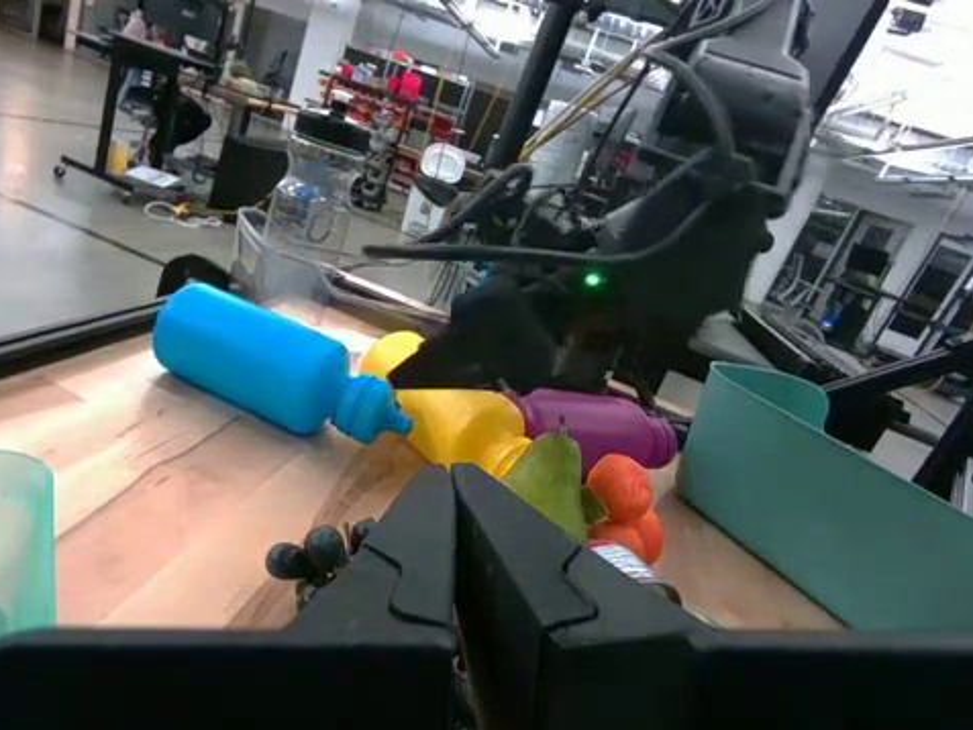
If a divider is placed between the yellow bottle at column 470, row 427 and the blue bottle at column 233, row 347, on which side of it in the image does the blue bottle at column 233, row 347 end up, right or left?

left

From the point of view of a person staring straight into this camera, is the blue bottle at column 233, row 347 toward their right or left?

right

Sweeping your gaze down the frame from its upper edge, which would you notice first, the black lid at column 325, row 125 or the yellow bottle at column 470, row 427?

the black lid

